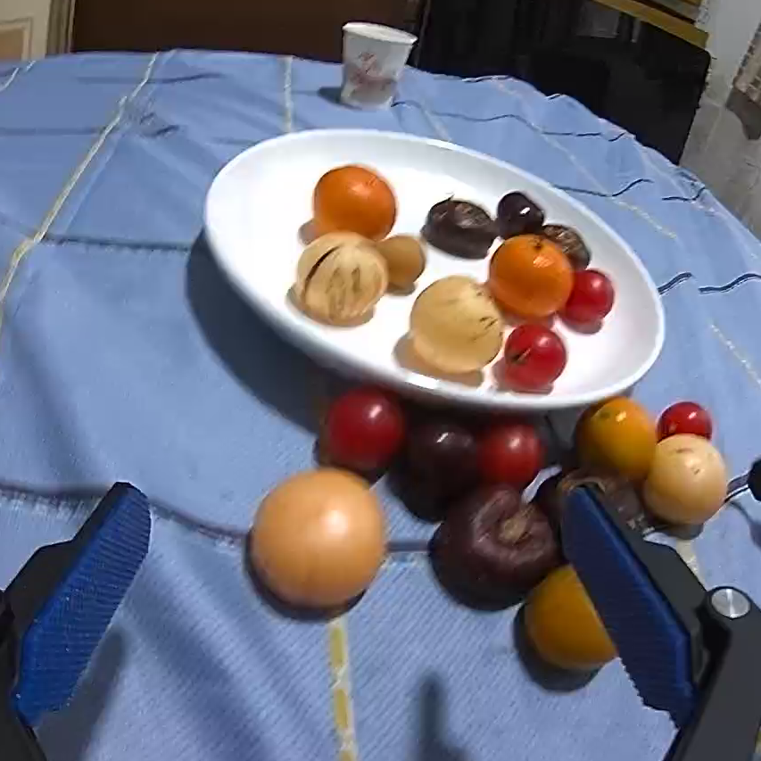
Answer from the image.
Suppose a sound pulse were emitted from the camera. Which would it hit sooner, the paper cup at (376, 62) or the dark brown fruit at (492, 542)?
the dark brown fruit
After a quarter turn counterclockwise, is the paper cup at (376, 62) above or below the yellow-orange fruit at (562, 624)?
below
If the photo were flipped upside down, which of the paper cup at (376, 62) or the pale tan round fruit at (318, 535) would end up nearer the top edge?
the pale tan round fruit
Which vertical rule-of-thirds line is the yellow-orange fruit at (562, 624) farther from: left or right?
left
